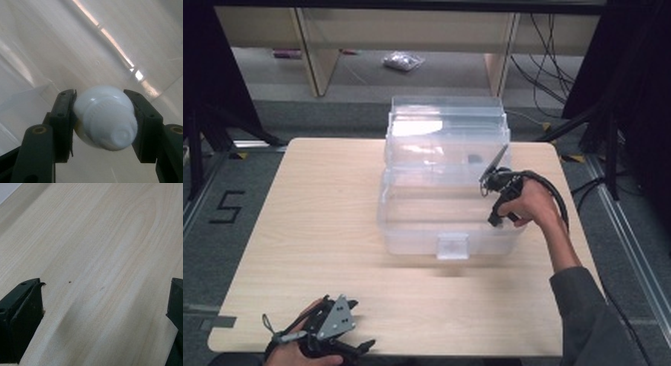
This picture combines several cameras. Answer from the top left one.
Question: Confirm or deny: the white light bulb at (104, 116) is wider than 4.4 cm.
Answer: No

